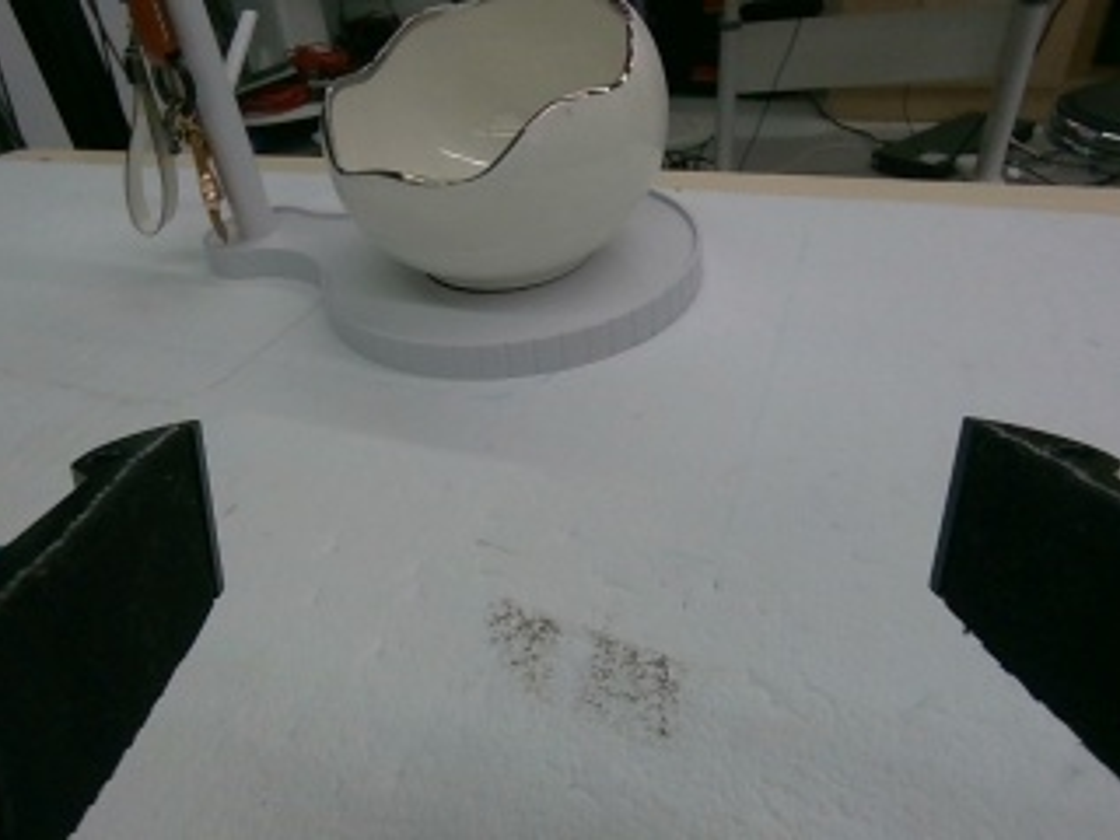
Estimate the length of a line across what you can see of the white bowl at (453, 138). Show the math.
True size ~ 12.9 cm
Edge pixels: (327, 145), (663, 145)
Size in the image = 663 - 327 = 336 px
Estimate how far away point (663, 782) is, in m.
0.16
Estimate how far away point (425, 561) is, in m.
0.21
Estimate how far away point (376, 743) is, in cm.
17.3
